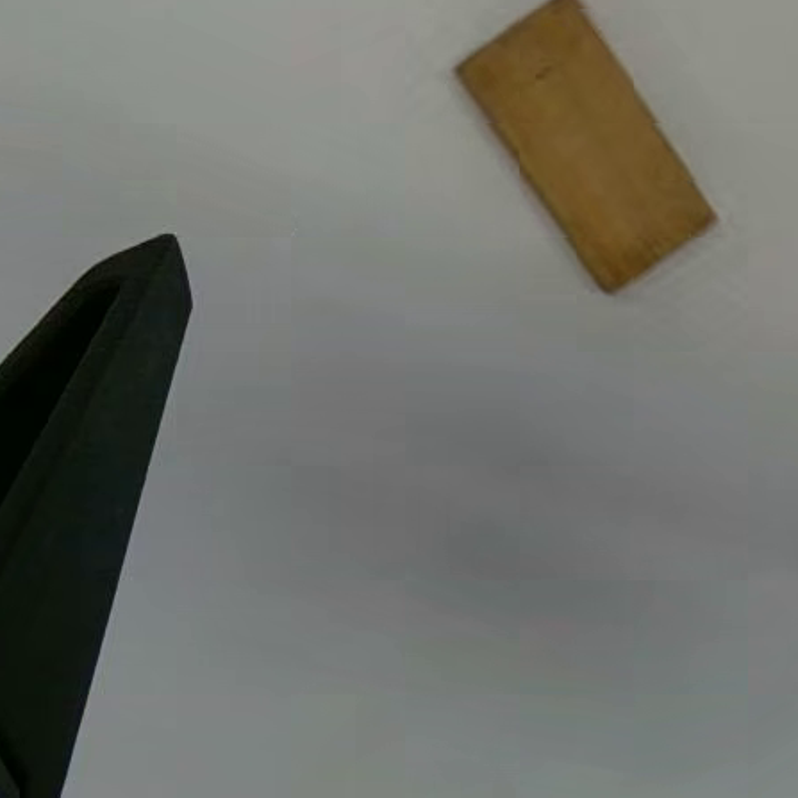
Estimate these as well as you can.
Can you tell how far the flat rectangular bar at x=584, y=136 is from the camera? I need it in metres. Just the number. 0.270
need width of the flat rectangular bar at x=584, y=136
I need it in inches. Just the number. 1.3
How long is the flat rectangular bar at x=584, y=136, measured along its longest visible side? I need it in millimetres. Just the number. 65
